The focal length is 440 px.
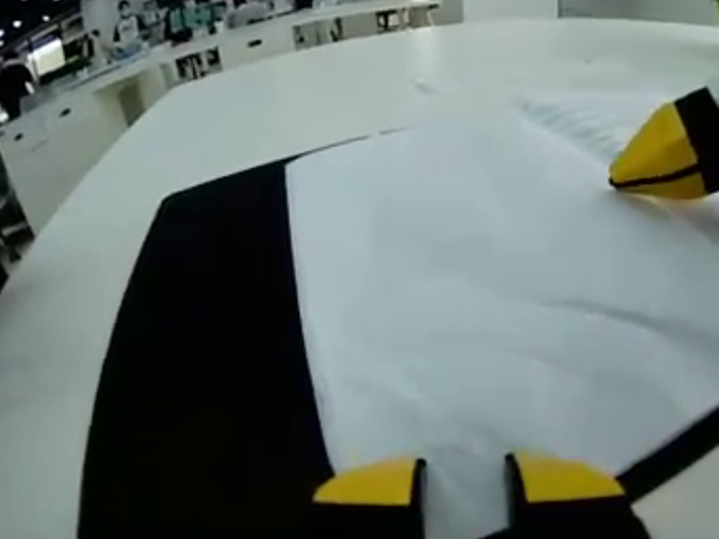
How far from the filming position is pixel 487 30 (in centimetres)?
79.1

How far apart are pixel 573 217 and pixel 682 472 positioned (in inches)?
5.38

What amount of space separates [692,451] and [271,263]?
0.21 meters

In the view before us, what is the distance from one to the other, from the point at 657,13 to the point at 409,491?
3.24 meters

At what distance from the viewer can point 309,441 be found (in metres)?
0.14

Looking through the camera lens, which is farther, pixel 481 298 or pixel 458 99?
pixel 458 99

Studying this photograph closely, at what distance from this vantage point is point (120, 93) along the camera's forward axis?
235.7 cm

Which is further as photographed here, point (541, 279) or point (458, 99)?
point (458, 99)

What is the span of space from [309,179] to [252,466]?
21.1cm

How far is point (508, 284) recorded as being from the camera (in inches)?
6.92

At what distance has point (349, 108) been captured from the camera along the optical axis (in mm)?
439

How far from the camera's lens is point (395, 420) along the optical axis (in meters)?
0.14

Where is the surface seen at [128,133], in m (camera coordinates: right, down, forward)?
(-0.390, -0.211, 0.630)

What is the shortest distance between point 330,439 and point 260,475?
28mm

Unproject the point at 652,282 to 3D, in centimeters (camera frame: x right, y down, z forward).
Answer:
(11.8, 0.6, 15.1)

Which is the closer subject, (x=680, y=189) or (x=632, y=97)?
(x=680, y=189)

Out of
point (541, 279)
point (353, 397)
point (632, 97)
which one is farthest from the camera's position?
point (632, 97)

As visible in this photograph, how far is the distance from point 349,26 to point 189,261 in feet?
15.76

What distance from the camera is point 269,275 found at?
0.22m

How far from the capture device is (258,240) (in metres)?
0.26

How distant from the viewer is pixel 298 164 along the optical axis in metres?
0.33

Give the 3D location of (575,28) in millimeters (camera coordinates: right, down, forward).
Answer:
(441, -532, 771)

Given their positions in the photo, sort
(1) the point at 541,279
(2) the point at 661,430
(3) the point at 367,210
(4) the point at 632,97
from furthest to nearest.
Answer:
(4) the point at 632,97
(3) the point at 367,210
(1) the point at 541,279
(2) the point at 661,430
